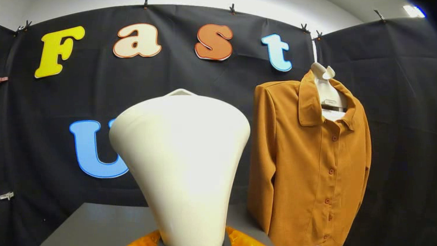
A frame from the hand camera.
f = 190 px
[request] how far behind the grey tabletop at pixel <92, 232>, depth-wise, is the spot at pixel <337, 241>?
[reply] approximately 107 millimetres
[request] Which is closer to where the photo was taken from, the spot at pixel <120, 224> or the spot at pixel <234, 51>?
[reply] the spot at pixel <120, 224>
[request] Quick sanity check: the rust-orange buttoned shirt at pixel <311, 173> more than 240 millimetres out from the camera?
[reply] yes
